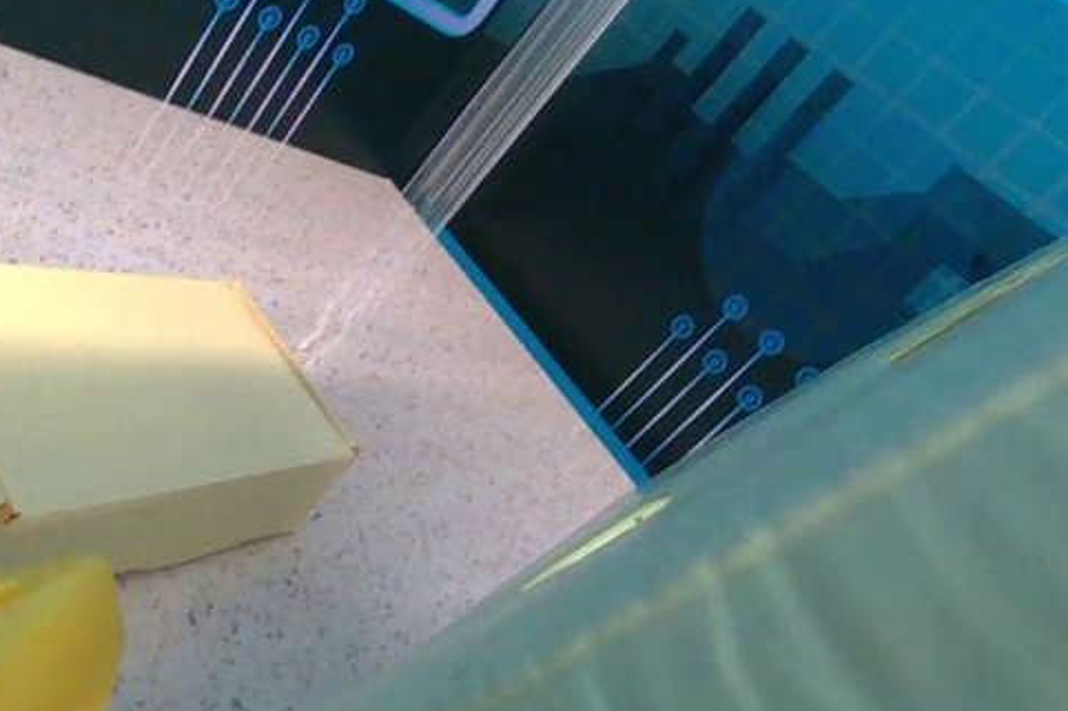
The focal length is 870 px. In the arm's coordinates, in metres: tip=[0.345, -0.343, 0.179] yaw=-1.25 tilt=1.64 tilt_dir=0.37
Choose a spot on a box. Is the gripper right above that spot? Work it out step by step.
Box: pixel (43, 413)
Going straight down, the gripper lands: below the image
Gap right in the image ≈ -0.056 m
Gap up in the image ≈ 0.145 m
Image right, in the arm's axes = (cos(yaw), sin(yaw)) = (cos(-1.25), sin(-1.25)) = (0.315, -0.949)
Image up, in the arm's axes = (-sin(yaw), cos(yaw)) = (0.949, 0.315)
Move = gap right * image right + gap up * image up = -0.056 * (0.315, -0.949) + 0.145 * (0.949, 0.315) = (0.120, 0.099) m
Target = tip + move = (0.345, -0.343) + (0.120, 0.099) = (0.465, -0.244) m
Length of the move = sqrt(0.120^2 + 0.099^2) = 0.156 m
Lined up (within 0.02 m)? 0.156 >= 0.02, so no
